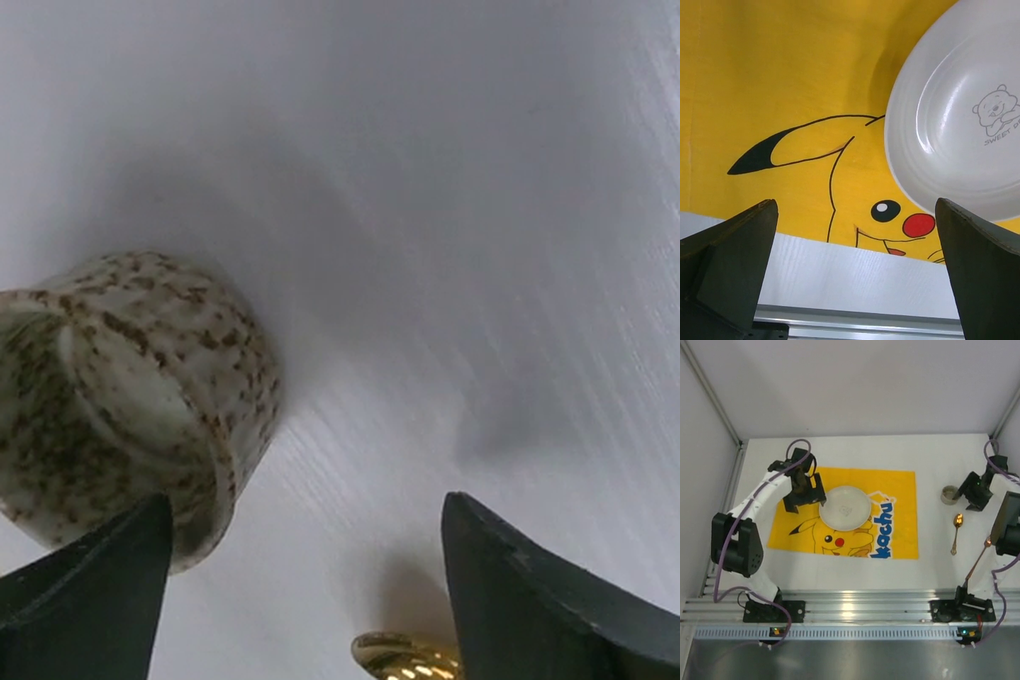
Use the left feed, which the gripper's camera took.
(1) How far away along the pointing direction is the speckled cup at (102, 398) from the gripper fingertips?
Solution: Roughly 36 mm ahead of the tips.
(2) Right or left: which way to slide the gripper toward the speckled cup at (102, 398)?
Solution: Left.
